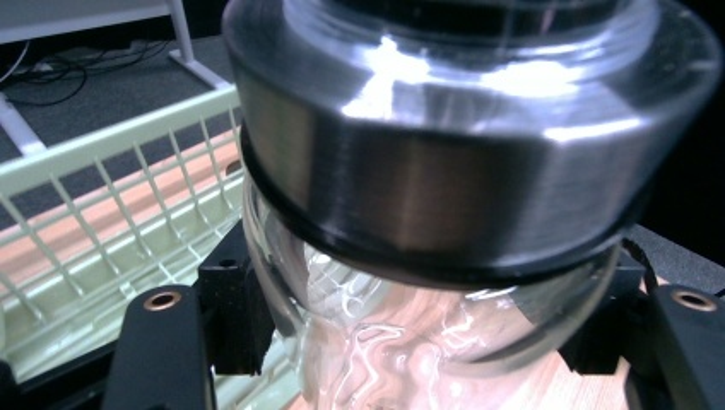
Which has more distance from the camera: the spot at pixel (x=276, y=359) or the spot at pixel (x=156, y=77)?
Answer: spot at pixel (x=156, y=77)
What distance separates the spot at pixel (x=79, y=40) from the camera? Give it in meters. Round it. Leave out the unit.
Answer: 1.75
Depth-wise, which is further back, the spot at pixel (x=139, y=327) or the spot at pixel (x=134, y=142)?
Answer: spot at pixel (x=134, y=142)
